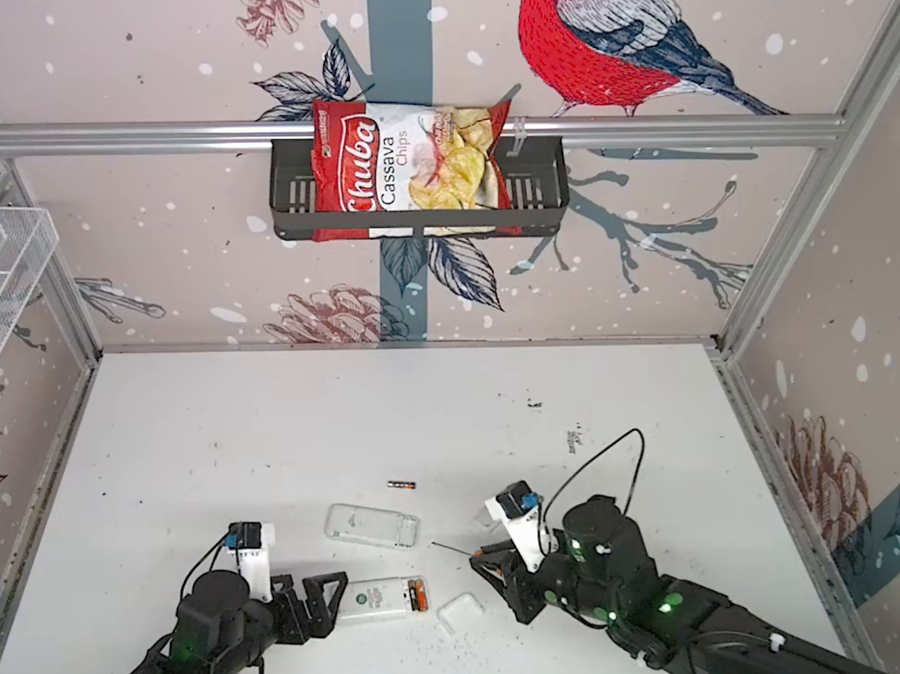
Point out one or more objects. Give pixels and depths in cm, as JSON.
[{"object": "red cassava chips bag", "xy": [367, 158], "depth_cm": 88.3}]
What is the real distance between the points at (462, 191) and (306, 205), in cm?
22.0
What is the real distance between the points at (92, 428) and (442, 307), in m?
0.65
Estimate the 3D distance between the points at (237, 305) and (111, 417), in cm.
29.4
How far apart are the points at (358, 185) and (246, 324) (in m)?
0.44
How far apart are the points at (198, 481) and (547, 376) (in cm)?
62.6
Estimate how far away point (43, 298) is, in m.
1.14
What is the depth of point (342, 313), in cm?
123.5
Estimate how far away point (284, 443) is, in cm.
110.6
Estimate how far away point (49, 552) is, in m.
0.98
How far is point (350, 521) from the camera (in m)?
0.99
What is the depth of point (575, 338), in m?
1.29
